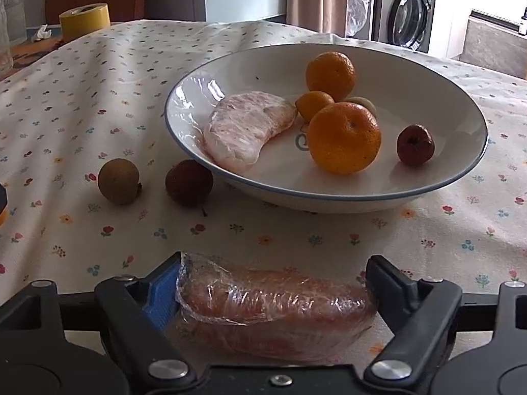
- Quick check: the dark red fruit at column 188, row 182 wider than 1 centimetre? (Y/N)
- Y
- Distance of the brown fruit at column 119, row 180 from the lens? Reply in plain English.
- The camera is 20.0 centimetres from the brown fruit at column 119, row 180.
- distance from camera to the dark red fruit at column 188, row 182? Reply in plain English.
- That's 19.8 centimetres.
